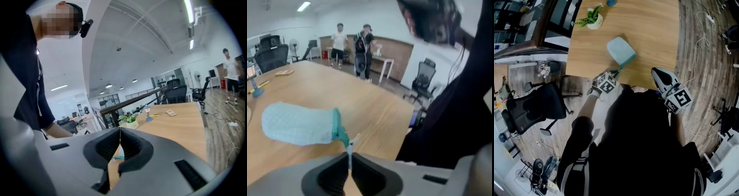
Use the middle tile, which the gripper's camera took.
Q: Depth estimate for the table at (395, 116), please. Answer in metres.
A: 0.292 m
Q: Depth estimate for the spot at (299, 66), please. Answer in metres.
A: 0.581 m
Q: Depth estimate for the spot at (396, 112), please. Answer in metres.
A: 0.310 m
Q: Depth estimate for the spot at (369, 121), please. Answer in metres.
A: 0.239 m
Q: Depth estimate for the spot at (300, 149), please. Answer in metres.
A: 0.112 m
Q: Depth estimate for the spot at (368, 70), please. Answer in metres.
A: 2.363 m
